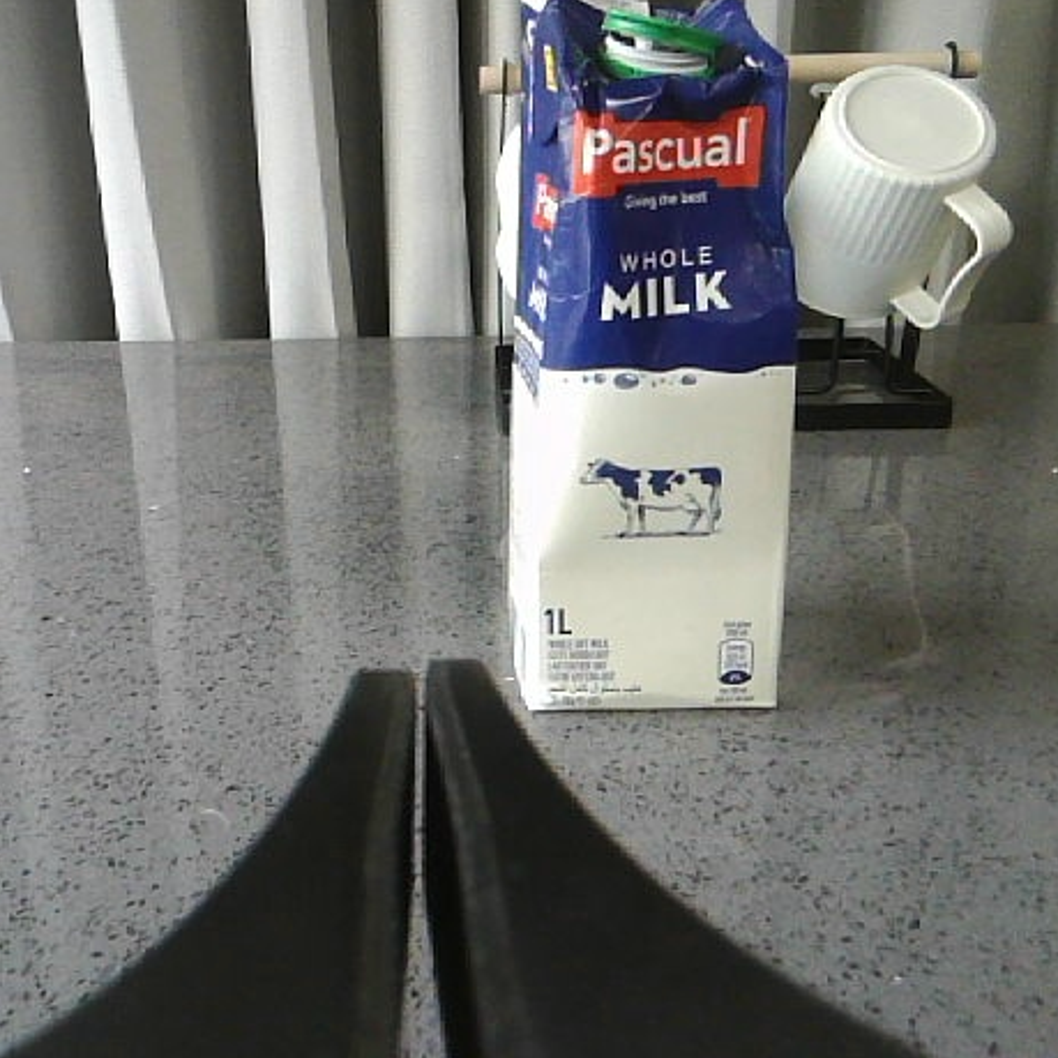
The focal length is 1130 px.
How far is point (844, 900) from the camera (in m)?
0.265
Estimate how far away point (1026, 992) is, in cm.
23.9
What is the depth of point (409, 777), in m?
0.091
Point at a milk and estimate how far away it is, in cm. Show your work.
Position in the image: (653, 369)
Endpoints: (644, 17), (658, 706)
Span in the image = √((658 - 644)² + (706 - 17)²) = 689 px
Actual span ≈ 19.0 cm
Distance from the camera = focal length · actual span / span in the image = 1130 · 19.0 / 689 = 31.2 cm
